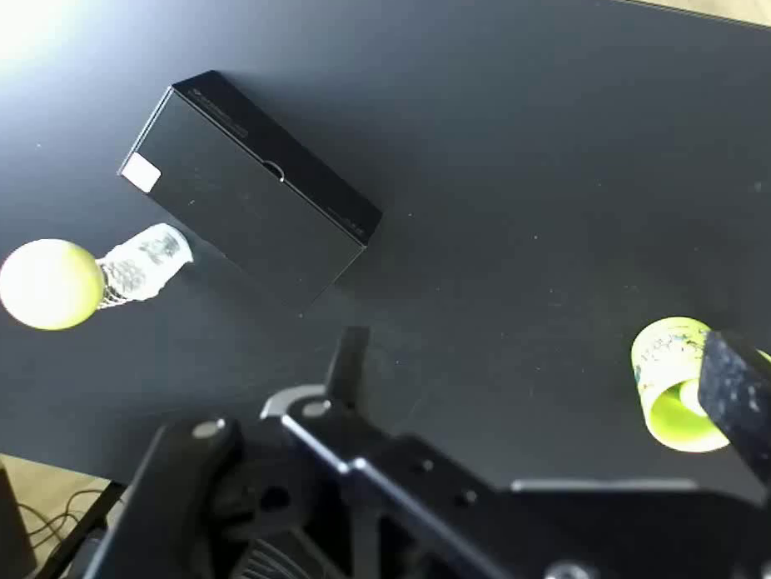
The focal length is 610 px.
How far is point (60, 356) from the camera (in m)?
0.742
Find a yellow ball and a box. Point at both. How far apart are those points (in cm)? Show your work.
Yellow ball: at (49, 284), depth ≈ 47.7 cm
Box: at (216, 163), depth ≈ 50.5 cm
Offset in the image plane ≈ 15.6 cm
Depth offset = 50.5 − 47.7 = 2.8 cm
Straight-line distance = √(offset in the image plane² + depth offset²) = √(15.6² + 2.8²) = 15.8 cm
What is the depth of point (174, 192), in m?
0.524
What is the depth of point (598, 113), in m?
0.516
